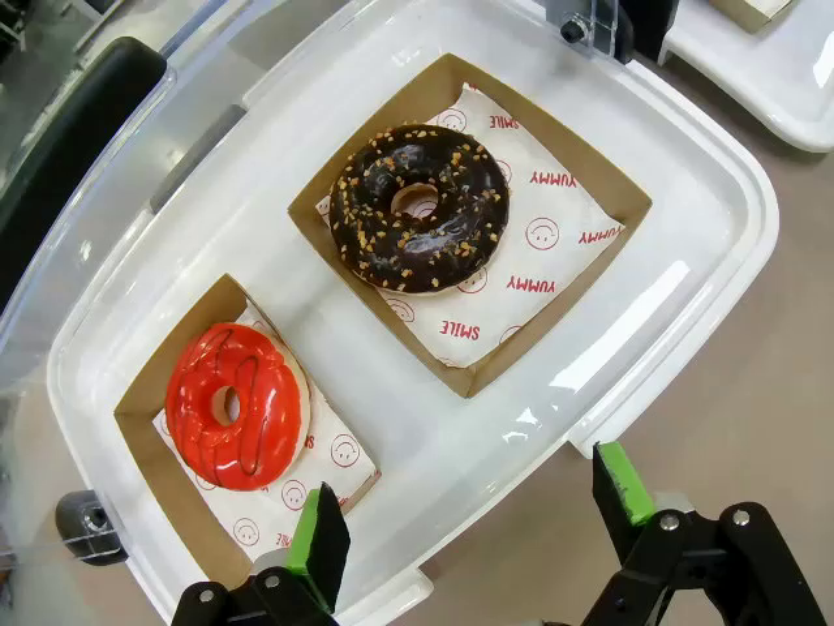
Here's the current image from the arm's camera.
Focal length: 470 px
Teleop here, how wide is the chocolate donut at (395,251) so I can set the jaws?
approx. 8.7 cm

